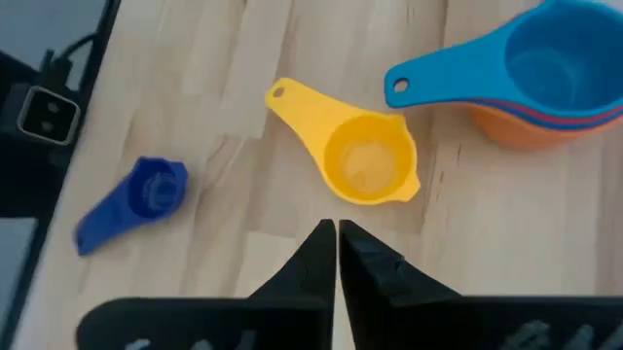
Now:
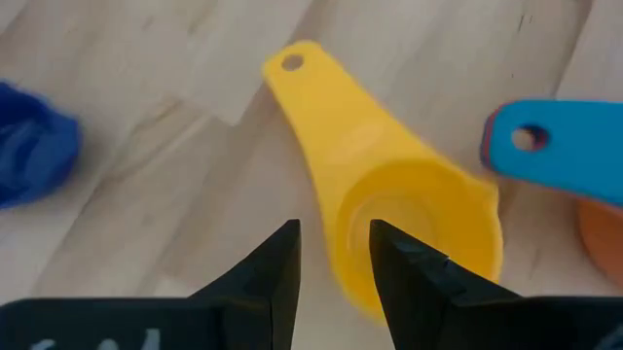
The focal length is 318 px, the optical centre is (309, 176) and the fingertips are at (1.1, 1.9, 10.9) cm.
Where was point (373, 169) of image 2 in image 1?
[334, 131]
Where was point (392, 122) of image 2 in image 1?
[338, 103]
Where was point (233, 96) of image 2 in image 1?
[254, 122]
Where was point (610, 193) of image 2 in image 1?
[453, 96]
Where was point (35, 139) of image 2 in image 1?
[164, 181]
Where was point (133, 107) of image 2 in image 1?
[203, 148]
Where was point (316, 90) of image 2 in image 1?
[295, 102]
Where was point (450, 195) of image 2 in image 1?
[383, 130]
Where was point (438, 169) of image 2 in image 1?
[367, 118]
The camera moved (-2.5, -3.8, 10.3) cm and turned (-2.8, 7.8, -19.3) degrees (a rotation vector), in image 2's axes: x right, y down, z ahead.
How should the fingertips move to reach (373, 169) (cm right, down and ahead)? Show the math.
In image 1: (334, 131)
Lens distortion: small
Corrected for the turn = (334, 131) rotated by (2.8, -7.8, 19.3) degrees = (308, 119)
Parallax in x = 308 − 373 = -65 px
Pixels from centre = 308 − 309 = -1 px
Depth = (focal length × move right − pixels from centre × move ahead) / parallax = (318 × (-2.5) − (-1) × 10.3) / (-65) = (-795 − (-10.3)) / (-65) = -784.7 / (-65) = 12.1 cm
Right of the camera = (x − centre x) × depth / focal length = (373 − 309) × 12.1 / 318 = 2.4 cm
Down from the camera = (y − centre y) × depth / focal length = (169 − 176) × 12.1 / 318 = -0.3 cm
From the fingertips = (right, down, depth) − fingertips = (2.4, -0.3, 12.1) − (1.1, 1.9, 10.9) = (1.3, -2.2, 1.2) cm
Between the fingers? no
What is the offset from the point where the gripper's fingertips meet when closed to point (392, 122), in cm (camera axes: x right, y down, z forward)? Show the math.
In image 1: (338, 103)
Lens distortion: small
Corrected for the turn = (338, 103) rotated by (2.8, -7.8, 19.3) degrees = (321, 94)
Parallax in x = 321 − 392 = -71 px
Pixels from centre = 321 − 309 = 12 px
Depth = (focal length × move right − pixels from centre × move ahead) / parallax = (318 × (-2.5) − 12 × 10.3) / (-71) = (-795 − 123.6) / (-71) = -918.6 / (-71) = 12.9 cm
Right of the camera = (x − centre x) × depth / focal length = (392 − 309) × 12.9 / 318 = 3.4 cm
Down from the camera = (y − centre y) × depth / focal length = (122 − 176) × 12.9 / 318 = -2.2 cm
From the fingertips = (right, down, depth) − fingertips = (3.4, -2.2, 12.9) − (1.1, 1.9, 10.9) = (2.3, -4.1, 2.0) cm
Between the fingers? no
